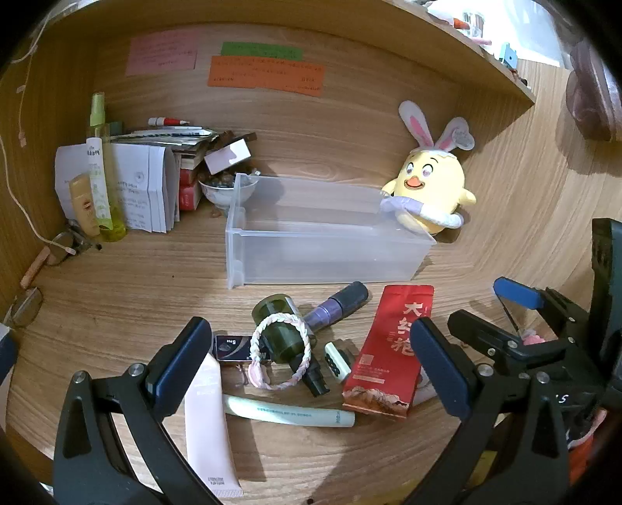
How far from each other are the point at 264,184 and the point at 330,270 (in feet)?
0.561

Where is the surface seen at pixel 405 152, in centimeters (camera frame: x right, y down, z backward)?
(21.2, -22.3, -47.6)

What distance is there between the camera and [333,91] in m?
0.374

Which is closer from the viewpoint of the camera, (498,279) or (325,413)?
(325,413)

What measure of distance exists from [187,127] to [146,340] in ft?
1.053

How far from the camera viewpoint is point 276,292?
0.269 metres

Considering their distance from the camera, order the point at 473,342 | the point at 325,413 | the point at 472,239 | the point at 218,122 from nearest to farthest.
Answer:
1. the point at 473,342
2. the point at 325,413
3. the point at 218,122
4. the point at 472,239

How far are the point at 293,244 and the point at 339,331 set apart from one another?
10.2 cm

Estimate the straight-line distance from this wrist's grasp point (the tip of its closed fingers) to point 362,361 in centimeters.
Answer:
8.5

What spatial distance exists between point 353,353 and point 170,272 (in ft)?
0.753

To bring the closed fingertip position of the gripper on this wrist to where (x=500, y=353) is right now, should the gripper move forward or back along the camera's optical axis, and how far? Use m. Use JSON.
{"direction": "back", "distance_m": 0.041}

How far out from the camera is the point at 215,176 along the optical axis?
1.169 feet

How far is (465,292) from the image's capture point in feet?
1.078

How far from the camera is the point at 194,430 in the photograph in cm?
11.5

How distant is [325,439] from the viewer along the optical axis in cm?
14.4

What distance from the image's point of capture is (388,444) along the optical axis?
0.466 feet

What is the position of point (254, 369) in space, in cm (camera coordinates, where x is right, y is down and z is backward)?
(-4.7, 9.7, -17.5)

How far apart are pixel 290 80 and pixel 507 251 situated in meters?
0.499

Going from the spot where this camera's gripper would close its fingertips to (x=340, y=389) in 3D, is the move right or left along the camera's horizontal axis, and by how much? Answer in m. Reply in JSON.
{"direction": "right", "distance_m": 0.026}

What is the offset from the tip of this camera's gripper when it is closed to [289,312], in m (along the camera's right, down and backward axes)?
(-0.017, 0.016, -0.064)

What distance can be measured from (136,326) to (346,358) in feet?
0.679

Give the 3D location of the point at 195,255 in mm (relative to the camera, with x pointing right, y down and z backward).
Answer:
(-152, 4, -290)

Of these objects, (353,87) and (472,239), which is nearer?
(353,87)

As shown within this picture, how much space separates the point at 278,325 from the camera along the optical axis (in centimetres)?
18.6

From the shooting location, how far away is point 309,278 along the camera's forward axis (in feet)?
0.920

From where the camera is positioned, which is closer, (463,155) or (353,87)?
(353,87)

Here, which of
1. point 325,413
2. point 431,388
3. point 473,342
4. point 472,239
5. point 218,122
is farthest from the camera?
point 472,239
